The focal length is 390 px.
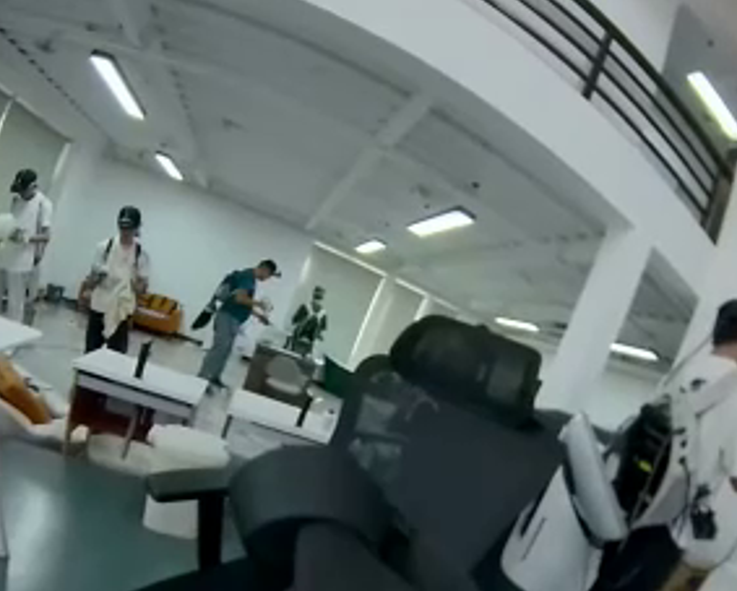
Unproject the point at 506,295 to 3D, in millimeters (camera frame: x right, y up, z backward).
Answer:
(1810, 54, -5181)

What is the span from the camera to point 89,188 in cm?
498.6

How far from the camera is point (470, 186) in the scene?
3509mm

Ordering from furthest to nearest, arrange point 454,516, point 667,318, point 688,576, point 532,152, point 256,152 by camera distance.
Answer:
point 256,152 → point 667,318 → point 532,152 → point 688,576 → point 454,516

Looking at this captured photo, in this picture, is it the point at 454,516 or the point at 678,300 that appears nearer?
the point at 454,516

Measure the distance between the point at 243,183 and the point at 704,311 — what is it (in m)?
5.18

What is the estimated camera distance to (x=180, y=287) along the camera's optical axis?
17.325 ft

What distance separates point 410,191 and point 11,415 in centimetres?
376.9

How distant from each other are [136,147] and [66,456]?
4.79 m

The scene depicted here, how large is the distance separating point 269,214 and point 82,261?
2.70 meters

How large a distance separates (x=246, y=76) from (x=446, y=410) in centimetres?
313.4

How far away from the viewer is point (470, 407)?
79.6 centimetres

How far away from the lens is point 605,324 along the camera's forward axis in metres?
2.29

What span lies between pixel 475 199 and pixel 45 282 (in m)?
5.63

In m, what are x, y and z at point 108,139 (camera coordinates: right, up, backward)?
(-3.475, 2.351, -5.061)

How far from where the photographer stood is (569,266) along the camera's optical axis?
151.19 inches

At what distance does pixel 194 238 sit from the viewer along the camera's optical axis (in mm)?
5304

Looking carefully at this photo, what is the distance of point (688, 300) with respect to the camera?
2.72m

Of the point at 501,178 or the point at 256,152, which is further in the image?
the point at 256,152

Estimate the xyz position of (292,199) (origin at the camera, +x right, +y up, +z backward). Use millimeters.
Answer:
(-956, 1261, -5254)

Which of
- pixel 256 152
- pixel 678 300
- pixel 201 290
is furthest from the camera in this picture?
pixel 201 290

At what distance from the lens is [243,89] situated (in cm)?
324.8

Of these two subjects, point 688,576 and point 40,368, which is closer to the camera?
point 688,576
